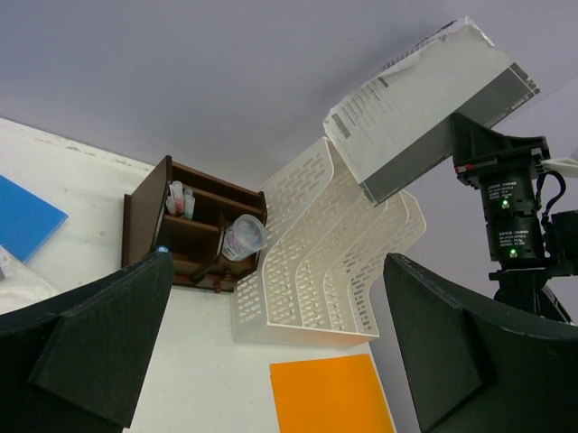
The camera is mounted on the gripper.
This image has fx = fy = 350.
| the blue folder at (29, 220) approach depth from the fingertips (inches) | 7.7 |
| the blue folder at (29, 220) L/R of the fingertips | left |
